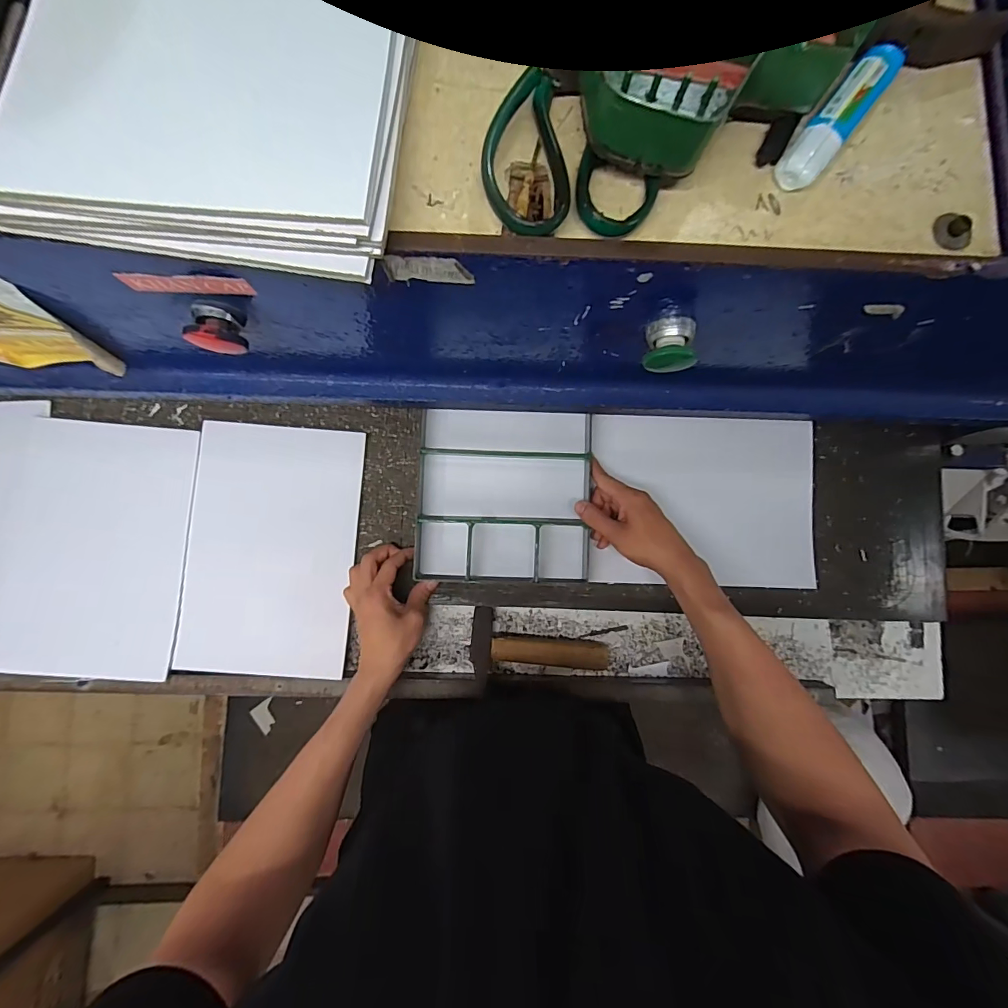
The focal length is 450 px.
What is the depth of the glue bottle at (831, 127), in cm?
26.8
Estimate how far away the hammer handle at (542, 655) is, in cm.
56.6
